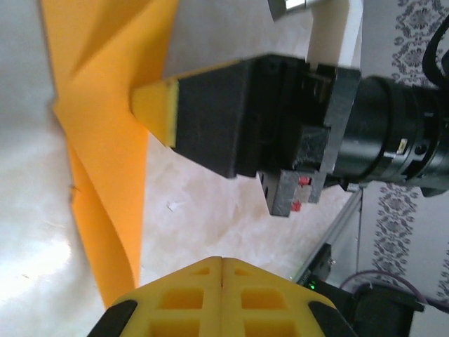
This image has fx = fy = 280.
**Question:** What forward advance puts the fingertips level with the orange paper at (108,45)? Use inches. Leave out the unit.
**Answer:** 3.2

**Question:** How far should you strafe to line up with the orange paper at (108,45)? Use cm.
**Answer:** 5.8 to the left

